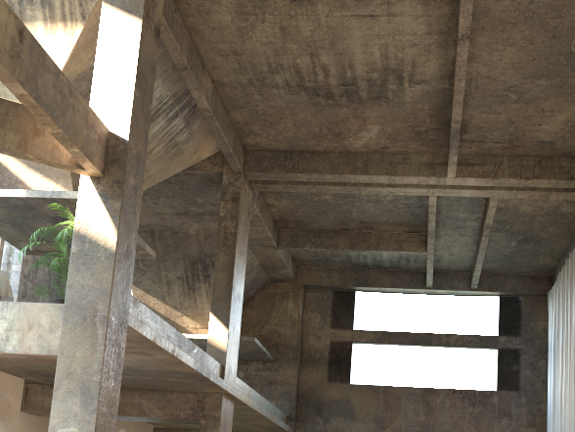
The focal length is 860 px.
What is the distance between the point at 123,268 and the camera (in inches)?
462

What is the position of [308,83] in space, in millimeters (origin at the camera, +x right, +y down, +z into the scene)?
(414, -2436, 16724)

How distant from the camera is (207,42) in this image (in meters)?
15.7

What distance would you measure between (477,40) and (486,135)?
3629 millimetres

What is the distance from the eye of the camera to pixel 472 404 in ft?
86.3

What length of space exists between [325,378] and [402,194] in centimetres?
931

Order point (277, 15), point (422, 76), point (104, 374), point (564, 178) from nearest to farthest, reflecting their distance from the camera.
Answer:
point (104, 374), point (277, 15), point (422, 76), point (564, 178)

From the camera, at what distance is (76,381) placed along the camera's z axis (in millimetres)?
10959

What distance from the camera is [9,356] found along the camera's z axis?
11.8m

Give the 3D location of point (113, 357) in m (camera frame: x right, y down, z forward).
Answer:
(-2.28, 1.85, 11.35)

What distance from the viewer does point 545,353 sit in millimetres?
26488

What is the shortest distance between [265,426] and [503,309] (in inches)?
341

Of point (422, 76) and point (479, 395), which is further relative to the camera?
point (479, 395)

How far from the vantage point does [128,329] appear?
12201 mm

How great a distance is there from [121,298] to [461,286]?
1751 centimetres

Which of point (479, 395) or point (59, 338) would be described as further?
point (479, 395)

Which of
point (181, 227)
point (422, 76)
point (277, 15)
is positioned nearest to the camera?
point (277, 15)

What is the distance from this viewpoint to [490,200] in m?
19.9

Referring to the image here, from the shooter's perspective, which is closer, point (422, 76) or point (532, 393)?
point (422, 76)

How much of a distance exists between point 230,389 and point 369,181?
219 inches

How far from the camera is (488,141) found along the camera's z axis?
1831 centimetres

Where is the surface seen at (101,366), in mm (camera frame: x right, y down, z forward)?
(-2373, 1918, 10975)

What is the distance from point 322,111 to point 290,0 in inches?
148
